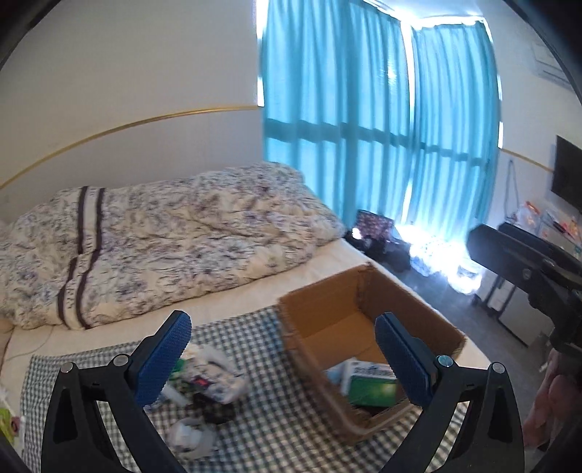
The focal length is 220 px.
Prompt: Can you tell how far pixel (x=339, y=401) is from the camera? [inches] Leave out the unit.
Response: 9.4

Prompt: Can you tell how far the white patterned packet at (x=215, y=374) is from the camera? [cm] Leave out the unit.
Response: 36.1

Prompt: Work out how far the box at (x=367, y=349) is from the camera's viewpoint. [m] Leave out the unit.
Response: 0.433

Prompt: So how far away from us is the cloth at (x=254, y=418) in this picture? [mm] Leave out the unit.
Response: 324

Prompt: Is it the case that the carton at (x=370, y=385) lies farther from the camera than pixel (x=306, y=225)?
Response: No.

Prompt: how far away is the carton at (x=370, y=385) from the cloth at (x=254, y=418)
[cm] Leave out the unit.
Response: 21.6

